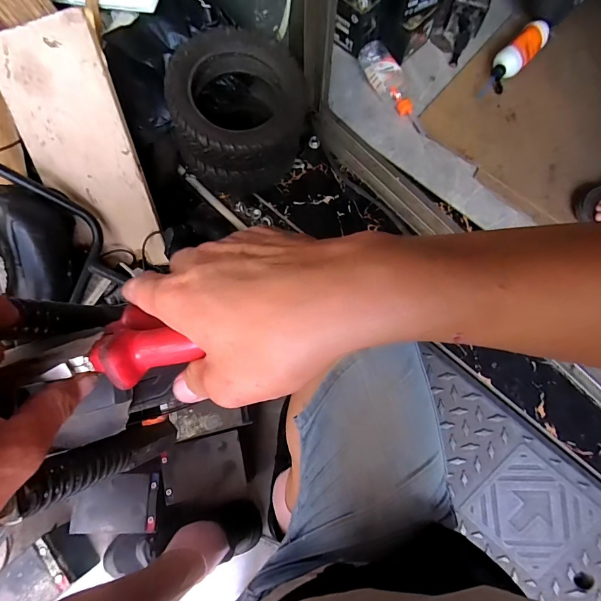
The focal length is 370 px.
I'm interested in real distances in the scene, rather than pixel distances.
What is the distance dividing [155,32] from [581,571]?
1.297 m

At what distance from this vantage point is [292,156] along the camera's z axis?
80.9 centimetres

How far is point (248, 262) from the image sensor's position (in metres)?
0.183

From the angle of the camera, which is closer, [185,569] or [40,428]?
[40,428]

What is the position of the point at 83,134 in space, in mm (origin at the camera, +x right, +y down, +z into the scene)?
(-411, -314, 701)

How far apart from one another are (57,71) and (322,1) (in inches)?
18.99

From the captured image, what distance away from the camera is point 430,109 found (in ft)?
2.876

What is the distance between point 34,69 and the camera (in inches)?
26.03

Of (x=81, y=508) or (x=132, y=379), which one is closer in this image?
(x=132, y=379)

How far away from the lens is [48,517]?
0.748 meters

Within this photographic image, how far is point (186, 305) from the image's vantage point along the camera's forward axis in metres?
0.181

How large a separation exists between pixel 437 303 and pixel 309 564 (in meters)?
0.409

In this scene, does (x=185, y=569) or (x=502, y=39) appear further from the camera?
(x=502, y=39)

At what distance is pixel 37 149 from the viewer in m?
0.734

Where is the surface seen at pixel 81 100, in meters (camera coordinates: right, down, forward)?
(-0.396, -0.362, 0.670)

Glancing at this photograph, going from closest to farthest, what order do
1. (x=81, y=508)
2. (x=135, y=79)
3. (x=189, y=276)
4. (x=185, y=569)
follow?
1. (x=189, y=276)
2. (x=185, y=569)
3. (x=81, y=508)
4. (x=135, y=79)

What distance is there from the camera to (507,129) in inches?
34.82

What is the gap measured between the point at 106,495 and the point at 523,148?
1.131m

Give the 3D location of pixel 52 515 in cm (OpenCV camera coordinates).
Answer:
(-50.7, 43.9, 75.4)

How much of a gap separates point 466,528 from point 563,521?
0.561 feet

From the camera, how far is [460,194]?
0.827 metres

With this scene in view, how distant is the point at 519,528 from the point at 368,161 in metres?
0.803

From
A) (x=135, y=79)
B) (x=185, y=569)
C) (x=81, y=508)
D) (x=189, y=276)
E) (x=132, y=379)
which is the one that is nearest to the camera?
(x=189, y=276)
